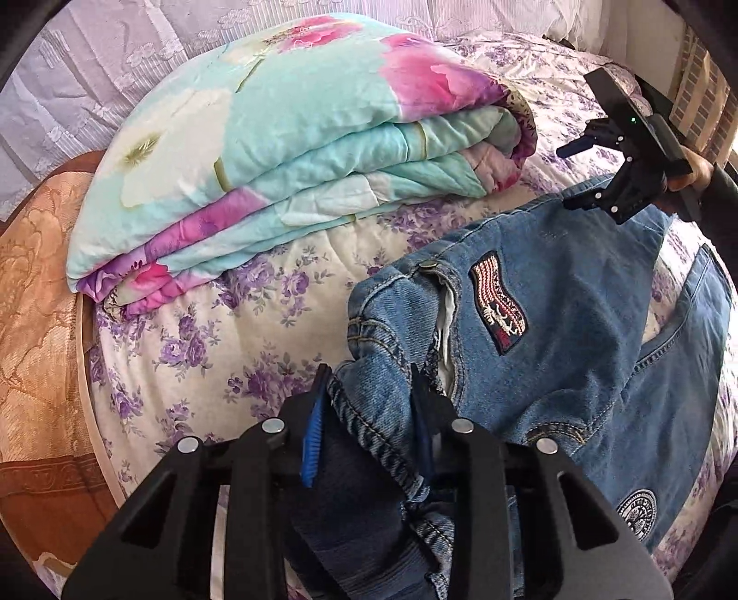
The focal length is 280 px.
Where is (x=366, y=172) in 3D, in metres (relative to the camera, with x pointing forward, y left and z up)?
(0.191, 0.000, 0.095)

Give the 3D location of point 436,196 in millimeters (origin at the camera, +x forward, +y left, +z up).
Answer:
(223, -59, 90)

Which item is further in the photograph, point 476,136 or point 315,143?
point 476,136

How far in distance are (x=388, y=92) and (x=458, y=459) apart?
0.198 meters

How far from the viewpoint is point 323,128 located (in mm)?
152

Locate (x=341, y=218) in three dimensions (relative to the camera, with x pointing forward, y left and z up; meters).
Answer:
(0.208, 0.019, 0.065)

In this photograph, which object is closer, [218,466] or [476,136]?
[218,466]

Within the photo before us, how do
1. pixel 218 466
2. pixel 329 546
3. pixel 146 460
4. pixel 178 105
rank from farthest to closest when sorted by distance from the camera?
pixel 178 105, pixel 146 460, pixel 329 546, pixel 218 466

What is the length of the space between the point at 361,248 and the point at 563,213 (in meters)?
0.188

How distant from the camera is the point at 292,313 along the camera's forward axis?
18.3cm

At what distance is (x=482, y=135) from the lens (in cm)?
18.6

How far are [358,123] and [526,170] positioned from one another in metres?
0.201

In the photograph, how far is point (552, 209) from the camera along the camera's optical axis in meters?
0.204

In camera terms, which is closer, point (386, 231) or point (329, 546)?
point (329, 546)

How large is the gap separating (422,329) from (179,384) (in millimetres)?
160

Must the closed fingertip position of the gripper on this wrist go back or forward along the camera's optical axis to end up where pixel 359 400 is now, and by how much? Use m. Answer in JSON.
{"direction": "back", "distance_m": 0.032}

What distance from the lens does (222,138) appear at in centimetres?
14.5

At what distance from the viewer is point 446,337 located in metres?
0.139

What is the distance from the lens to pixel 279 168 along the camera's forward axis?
165 millimetres

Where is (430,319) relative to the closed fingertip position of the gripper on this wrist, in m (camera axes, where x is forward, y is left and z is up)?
(0.006, -0.031, 0.027)

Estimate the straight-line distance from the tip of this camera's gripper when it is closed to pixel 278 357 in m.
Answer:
0.068

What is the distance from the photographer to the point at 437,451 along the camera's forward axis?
0.226 ft

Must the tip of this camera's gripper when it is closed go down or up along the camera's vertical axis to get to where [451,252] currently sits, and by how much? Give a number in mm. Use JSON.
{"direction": "up", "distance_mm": 65}

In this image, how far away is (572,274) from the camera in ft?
0.565

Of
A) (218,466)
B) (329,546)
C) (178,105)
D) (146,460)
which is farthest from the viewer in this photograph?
(178,105)

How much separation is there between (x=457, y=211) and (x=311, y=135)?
13.3 centimetres

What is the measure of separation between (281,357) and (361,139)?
15.3 centimetres
